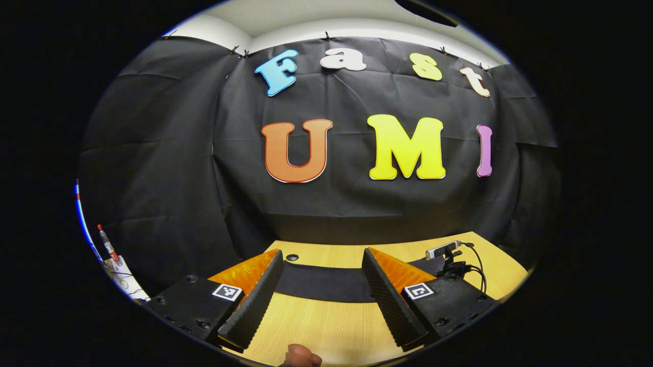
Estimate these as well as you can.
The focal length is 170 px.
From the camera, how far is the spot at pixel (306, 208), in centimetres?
Roughly 69.8 centimetres.
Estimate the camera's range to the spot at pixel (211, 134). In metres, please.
Roughly 0.717 metres.
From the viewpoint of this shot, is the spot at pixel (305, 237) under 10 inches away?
No.
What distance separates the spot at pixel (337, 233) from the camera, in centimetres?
Roughly 72.3 centimetres.
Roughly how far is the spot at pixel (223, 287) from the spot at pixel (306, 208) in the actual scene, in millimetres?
Roughly 638 millimetres.
